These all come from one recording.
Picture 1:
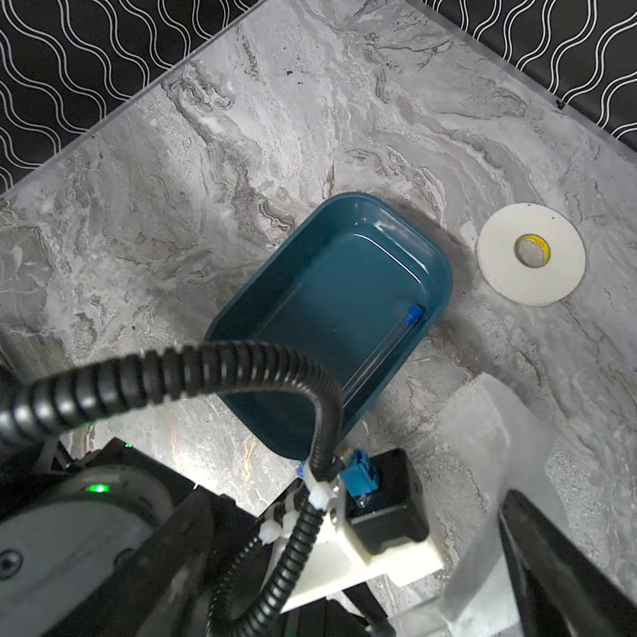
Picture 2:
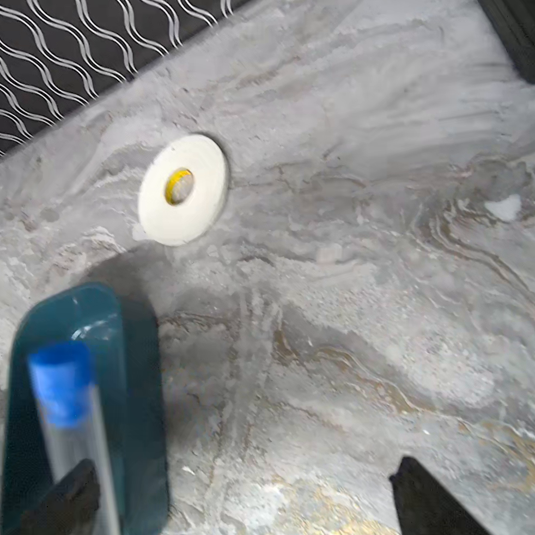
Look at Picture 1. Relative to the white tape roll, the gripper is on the left.
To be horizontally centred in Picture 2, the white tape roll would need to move right.
